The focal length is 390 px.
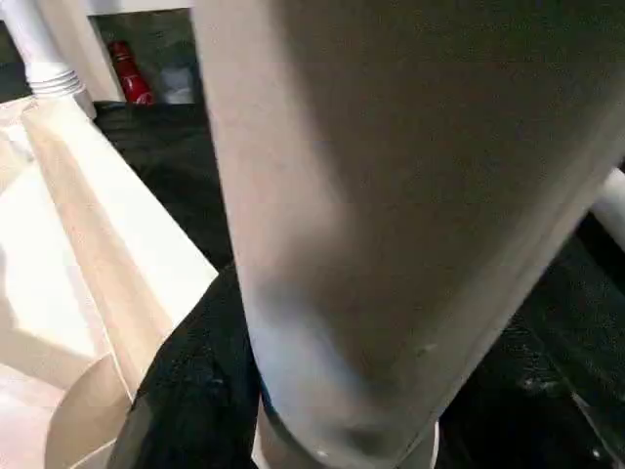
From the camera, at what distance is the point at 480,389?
0.226 feet

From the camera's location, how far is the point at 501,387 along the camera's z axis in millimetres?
65

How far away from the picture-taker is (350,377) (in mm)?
65
